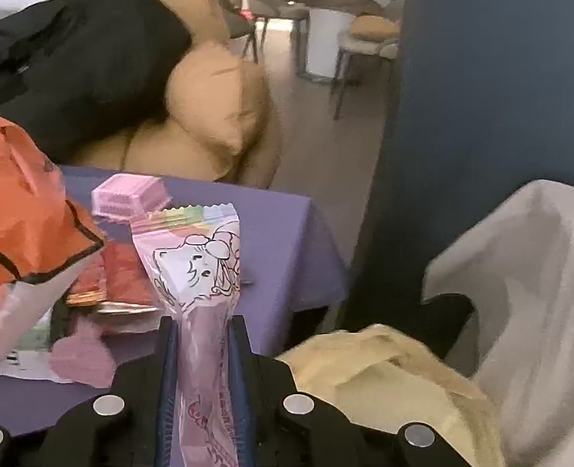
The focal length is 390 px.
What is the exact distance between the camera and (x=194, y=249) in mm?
124

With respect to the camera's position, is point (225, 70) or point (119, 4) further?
point (119, 4)

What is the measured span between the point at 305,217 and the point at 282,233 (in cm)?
4.4

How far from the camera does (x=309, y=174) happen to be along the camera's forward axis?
5.550 ft

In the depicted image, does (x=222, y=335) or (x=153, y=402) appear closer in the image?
(x=153, y=402)

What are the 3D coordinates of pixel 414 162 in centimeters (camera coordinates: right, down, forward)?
(13.8, -7.4, 40.3)

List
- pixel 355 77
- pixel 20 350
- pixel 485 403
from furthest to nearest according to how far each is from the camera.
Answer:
pixel 355 77 → pixel 485 403 → pixel 20 350

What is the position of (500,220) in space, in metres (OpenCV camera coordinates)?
(0.236, -0.013, 0.388)

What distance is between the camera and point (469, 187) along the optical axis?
39.7 centimetres

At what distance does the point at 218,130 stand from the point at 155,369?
536 mm

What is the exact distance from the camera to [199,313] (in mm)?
116

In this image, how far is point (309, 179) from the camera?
1659 mm

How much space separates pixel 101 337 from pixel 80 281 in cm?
4.9

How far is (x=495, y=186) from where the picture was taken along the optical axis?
0.386 meters

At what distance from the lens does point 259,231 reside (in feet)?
1.383

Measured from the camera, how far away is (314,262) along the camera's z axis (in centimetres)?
49.5

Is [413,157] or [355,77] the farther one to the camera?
[355,77]

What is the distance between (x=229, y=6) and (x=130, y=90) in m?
1.543

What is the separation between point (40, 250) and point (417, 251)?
0.420 m

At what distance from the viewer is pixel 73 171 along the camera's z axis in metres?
0.506

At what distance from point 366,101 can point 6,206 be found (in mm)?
2604

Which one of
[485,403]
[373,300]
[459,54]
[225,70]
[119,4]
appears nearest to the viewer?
[485,403]

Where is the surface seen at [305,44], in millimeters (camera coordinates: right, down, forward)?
(194, -1430, 2789)
